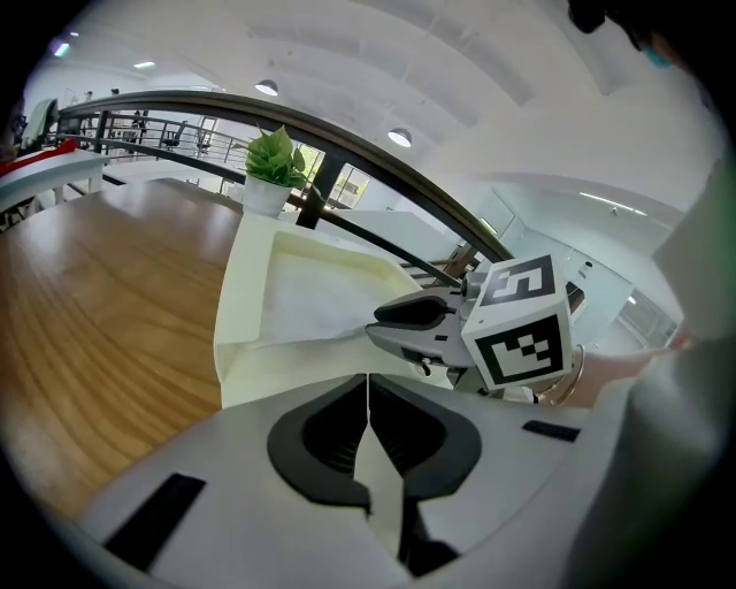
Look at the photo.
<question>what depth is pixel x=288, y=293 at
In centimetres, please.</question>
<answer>21.9 centimetres</answer>
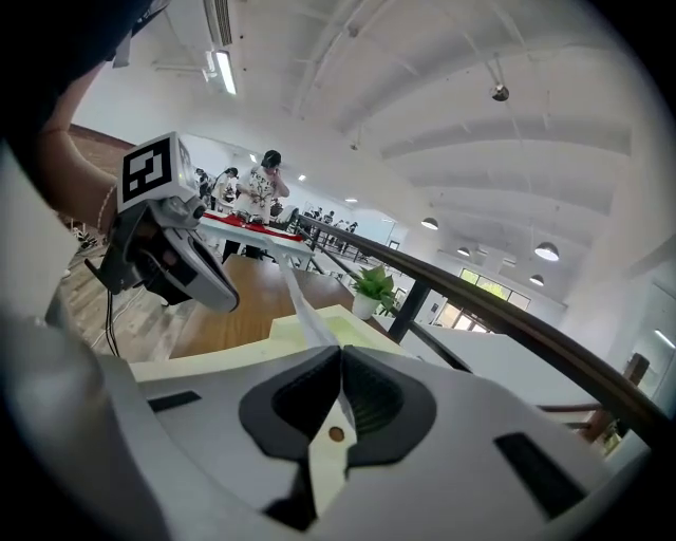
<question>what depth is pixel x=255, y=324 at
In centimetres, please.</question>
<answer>34.6 centimetres</answer>
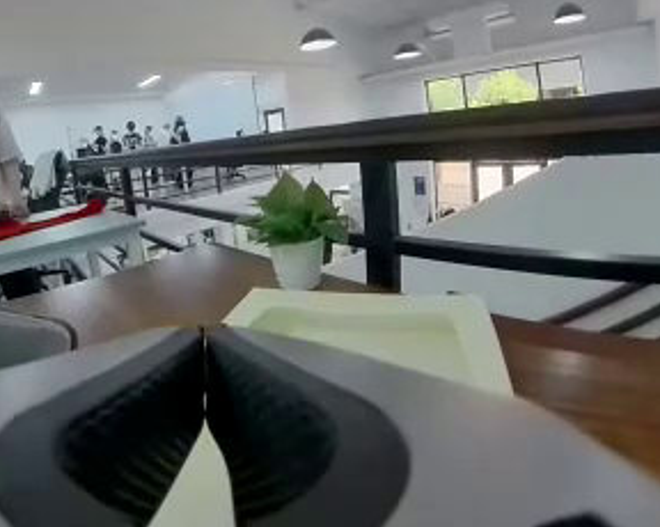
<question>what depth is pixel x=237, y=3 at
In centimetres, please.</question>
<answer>391.5 centimetres</answer>
